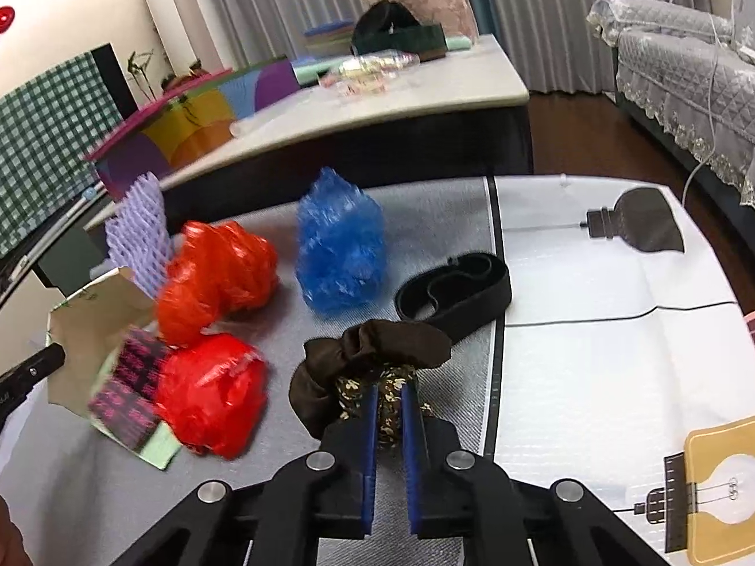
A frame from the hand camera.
So to get the dark brown scrunchie at (x=374, y=344) to the blue bag at (x=342, y=231), are we moving it closer to the camera or farther from the camera? -> Farther
In this photo, with respect to the red bag at (x=211, y=399), does the dark brown scrunchie at (x=374, y=344) appear left or right? -> Right
Compared with 8 cm, is the blue bag at (x=342, y=231) narrower? Reply YES or NO. -> YES
one word, left or right: which side of the red bag at (x=211, y=399) is the blue bag at (x=342, y=231) on in the picture? -> Right
